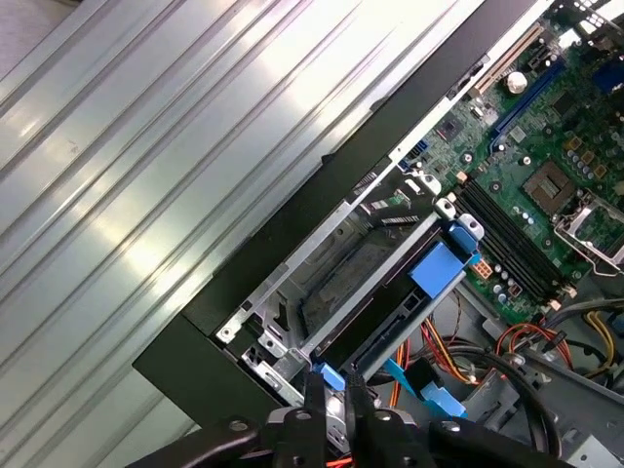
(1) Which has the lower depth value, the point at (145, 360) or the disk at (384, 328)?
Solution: point at (145, 360)
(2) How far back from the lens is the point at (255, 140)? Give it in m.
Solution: 0.362
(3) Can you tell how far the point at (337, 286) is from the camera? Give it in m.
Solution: 0.297
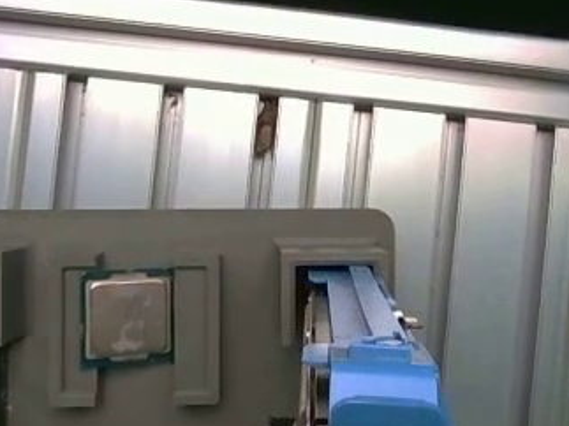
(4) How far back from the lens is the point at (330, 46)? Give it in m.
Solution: 0.288
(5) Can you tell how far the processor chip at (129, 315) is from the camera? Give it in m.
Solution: 0.275
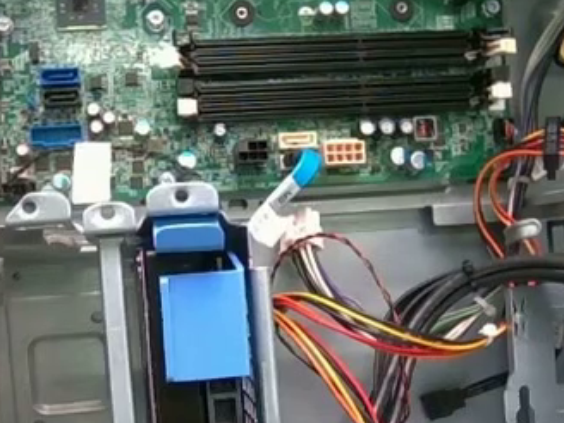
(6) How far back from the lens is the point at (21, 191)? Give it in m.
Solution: 0.287
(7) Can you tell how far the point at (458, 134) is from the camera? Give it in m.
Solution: 0.334
